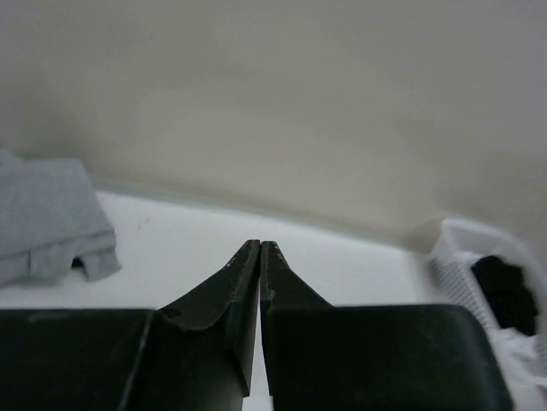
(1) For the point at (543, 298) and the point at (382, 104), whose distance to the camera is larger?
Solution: point at (543, 298)
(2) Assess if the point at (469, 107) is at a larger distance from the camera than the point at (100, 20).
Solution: yep
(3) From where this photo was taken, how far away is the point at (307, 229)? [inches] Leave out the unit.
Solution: 29.2
